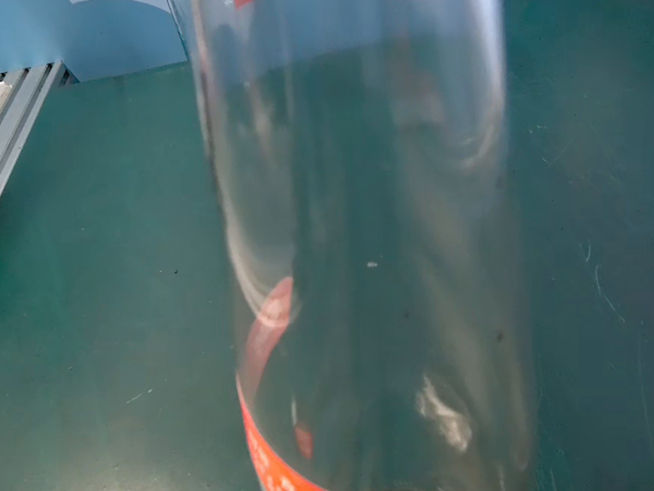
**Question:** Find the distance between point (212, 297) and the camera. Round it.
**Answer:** Close to 37 cm.

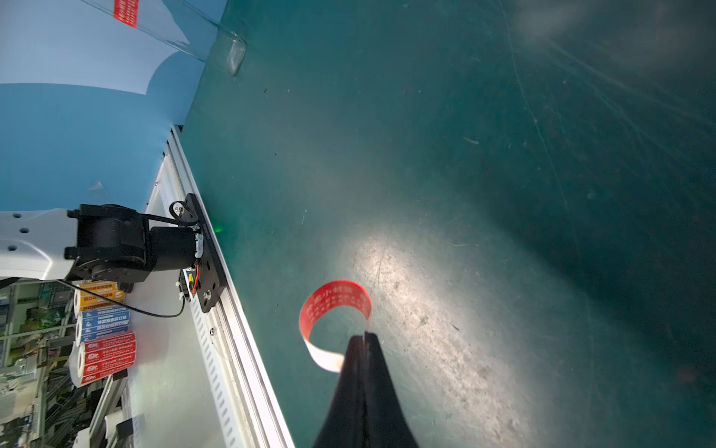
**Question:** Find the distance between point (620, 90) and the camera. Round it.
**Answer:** Close to 14 cm.

